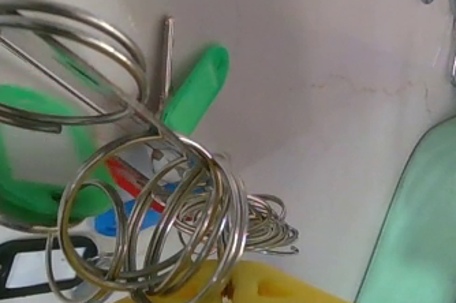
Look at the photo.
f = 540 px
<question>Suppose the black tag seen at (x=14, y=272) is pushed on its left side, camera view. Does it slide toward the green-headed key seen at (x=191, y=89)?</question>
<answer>Yes</answer>
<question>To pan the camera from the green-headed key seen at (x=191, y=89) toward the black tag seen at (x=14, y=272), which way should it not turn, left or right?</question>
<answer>Right</answer>
